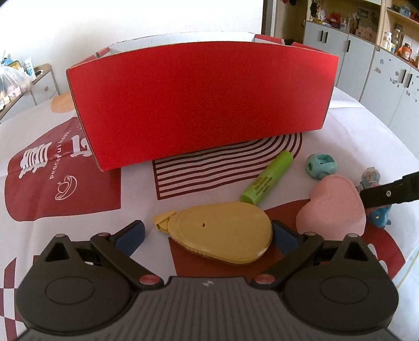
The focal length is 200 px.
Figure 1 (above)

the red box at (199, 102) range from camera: 15.8cm
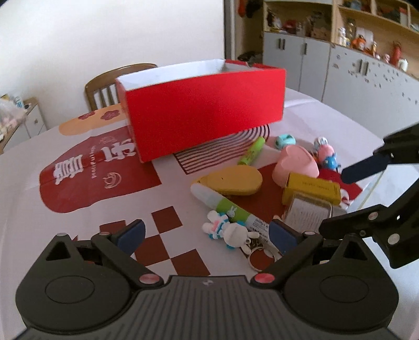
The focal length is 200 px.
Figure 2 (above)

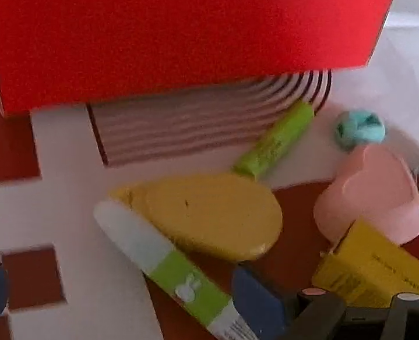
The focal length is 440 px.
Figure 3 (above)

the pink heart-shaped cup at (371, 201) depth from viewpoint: 23.0cm
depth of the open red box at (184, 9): 22.5cm
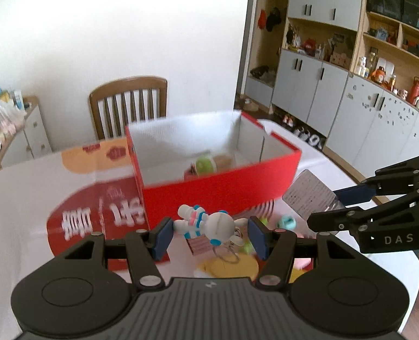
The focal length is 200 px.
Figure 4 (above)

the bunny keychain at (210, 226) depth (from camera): 14.7cm
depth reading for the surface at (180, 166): 46.6cm
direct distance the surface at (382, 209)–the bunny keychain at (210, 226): 13.0cm
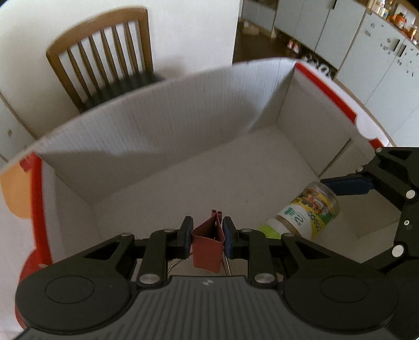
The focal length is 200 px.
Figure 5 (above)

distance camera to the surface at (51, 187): 12.4cm
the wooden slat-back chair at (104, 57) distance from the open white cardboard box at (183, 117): 82.7cm
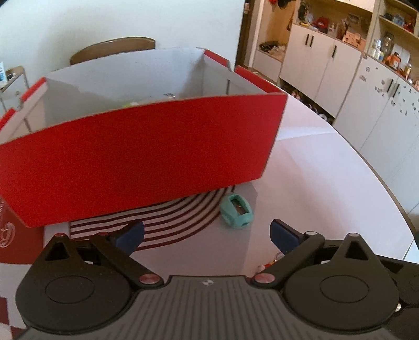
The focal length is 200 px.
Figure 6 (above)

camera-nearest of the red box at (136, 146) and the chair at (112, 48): the red box
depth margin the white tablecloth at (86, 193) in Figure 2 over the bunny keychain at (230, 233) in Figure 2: 5.4cm
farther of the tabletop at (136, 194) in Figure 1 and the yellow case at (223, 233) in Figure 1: the tabletop
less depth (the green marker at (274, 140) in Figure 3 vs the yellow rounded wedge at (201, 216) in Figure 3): the yellow rounded wedge
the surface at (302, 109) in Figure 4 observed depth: 219.7cm
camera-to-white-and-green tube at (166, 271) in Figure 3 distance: 19.0cm
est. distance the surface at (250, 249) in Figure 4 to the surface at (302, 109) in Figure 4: 232.8cm
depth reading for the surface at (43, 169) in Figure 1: 19.3cm
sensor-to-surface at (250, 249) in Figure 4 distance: 30.2cm
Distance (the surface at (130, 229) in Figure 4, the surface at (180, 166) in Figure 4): 19.8cm
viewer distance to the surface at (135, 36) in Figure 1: 80.5cm
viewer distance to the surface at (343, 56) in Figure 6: 128.7cm
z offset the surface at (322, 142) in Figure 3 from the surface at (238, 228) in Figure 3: 7.5cm
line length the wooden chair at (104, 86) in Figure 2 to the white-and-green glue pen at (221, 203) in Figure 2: 107.4cm
